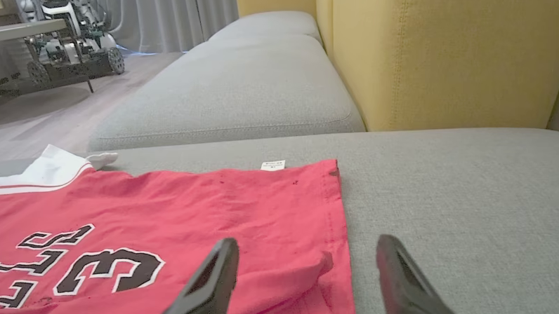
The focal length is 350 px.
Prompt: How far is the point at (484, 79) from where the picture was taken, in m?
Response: 0.564 metres

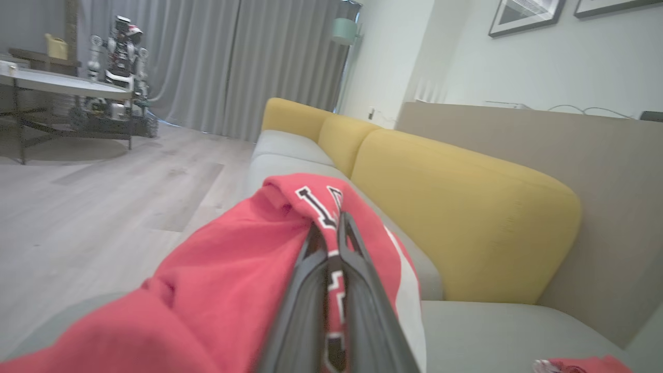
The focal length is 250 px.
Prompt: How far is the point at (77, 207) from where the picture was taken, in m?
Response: 1.089 metres

